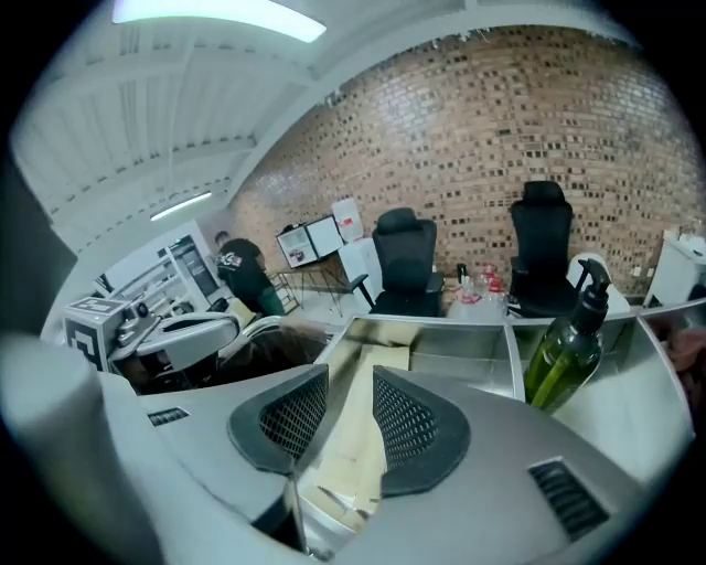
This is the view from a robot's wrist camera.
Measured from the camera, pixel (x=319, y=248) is 240.8 cm away.
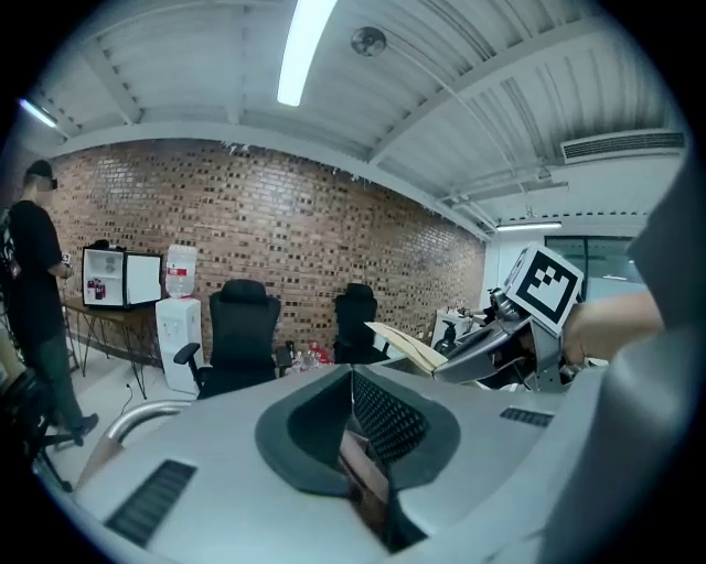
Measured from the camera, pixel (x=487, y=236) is 396.4 cm away.
